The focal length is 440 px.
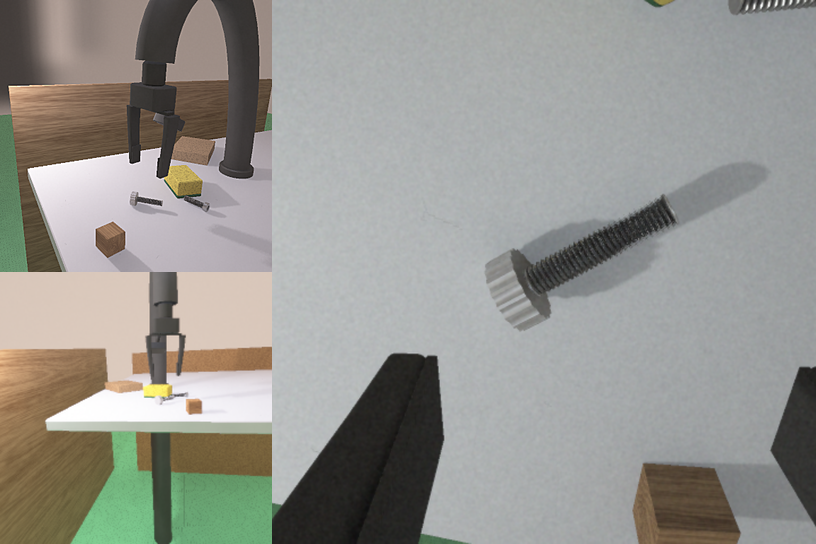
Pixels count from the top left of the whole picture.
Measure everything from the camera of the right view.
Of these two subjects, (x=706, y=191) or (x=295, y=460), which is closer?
(x=706, y=191)

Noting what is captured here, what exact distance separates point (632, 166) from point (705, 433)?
0.13 metres

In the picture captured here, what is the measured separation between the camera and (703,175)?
0.521ft

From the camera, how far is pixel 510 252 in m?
0.16

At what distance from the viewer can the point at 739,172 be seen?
6.24 inches

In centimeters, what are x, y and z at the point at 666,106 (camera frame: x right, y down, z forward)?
(4.1, -5.5, 14.9)

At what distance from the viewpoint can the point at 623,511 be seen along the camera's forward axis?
0.23 meters

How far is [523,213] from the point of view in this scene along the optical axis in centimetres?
16.5

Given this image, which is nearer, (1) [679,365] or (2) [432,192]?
(2) [432,192]

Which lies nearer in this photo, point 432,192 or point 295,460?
point 432,192

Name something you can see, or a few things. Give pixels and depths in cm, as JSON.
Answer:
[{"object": "block", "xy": [683, 507], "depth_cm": 19.8}, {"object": "bolt", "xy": [528, 283], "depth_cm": 15.6}]

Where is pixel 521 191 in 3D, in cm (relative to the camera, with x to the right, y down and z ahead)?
(-0.9, -3.0, 16.2)

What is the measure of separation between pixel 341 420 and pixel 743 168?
20.6 centimetres

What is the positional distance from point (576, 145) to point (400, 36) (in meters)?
0.07

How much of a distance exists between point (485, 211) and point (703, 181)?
7.9 centimetres

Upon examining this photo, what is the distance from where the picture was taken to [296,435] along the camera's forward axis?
21.6 centimetres

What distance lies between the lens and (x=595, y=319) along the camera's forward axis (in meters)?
0.18

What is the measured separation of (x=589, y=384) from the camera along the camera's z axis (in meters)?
0.20
